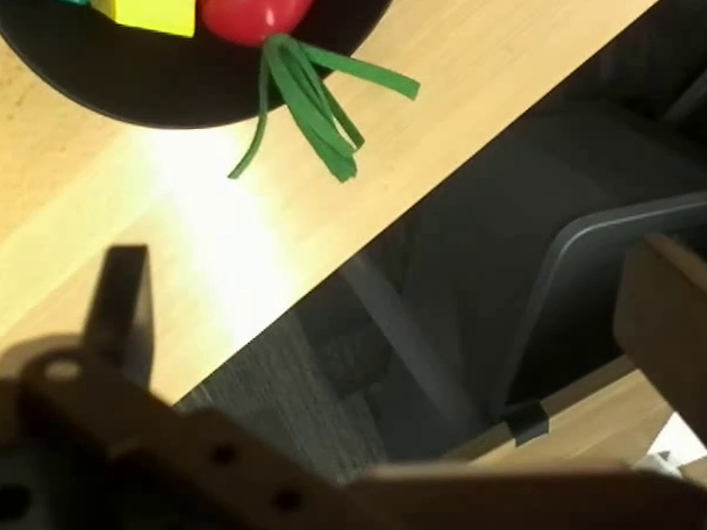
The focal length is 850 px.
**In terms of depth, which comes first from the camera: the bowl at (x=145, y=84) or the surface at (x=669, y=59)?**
The bowl at (x=145, y=84) is the nearer one.

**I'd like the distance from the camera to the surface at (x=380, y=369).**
About 1706 mm from the camera.

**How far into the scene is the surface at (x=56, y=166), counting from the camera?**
I'd estimate 400 mm.

